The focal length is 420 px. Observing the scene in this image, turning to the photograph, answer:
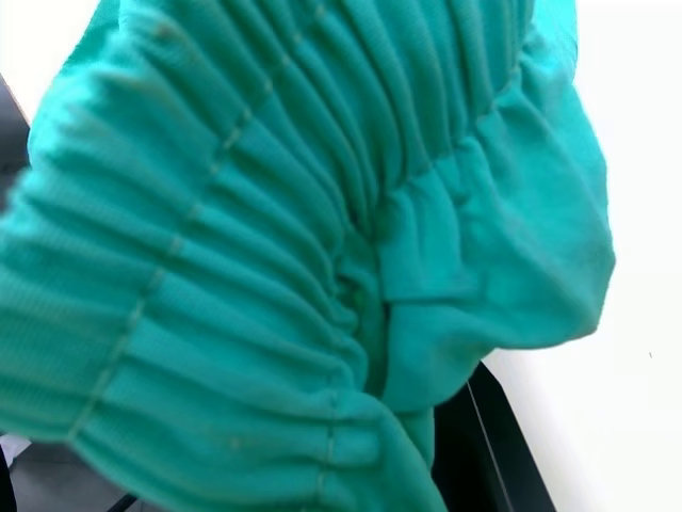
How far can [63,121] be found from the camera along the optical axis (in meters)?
0.073

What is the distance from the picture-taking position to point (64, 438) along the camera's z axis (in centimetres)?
7.7

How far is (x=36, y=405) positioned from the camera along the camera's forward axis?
0.081 meters

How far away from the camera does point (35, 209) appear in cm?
7.9

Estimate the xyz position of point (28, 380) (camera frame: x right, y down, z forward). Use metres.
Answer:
(-0.059, 0.024, 0.079)

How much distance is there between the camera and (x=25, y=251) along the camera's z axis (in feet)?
0.254

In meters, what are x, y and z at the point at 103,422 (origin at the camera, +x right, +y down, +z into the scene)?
(-0.047, 0.034, 0.085)

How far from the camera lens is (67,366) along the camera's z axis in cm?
8.2

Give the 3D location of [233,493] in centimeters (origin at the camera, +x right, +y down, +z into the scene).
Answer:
(-2.0, 4.5, 8.0)

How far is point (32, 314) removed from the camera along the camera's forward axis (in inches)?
3.08

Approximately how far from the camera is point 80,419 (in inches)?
3.30

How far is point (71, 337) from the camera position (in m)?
0.081
